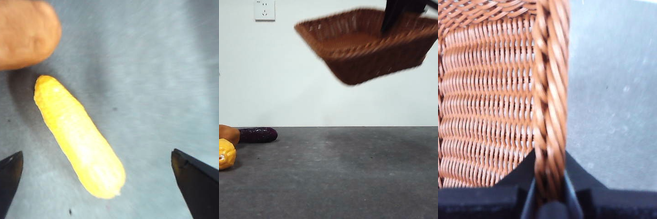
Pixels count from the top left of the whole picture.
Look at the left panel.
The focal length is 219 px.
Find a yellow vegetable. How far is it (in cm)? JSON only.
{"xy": [77, 134], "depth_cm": 20.2}
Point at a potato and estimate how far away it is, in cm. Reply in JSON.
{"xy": [2, 33], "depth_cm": 17.2}
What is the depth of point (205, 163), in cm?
11.1
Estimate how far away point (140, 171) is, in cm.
27.2
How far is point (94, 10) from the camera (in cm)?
27.3
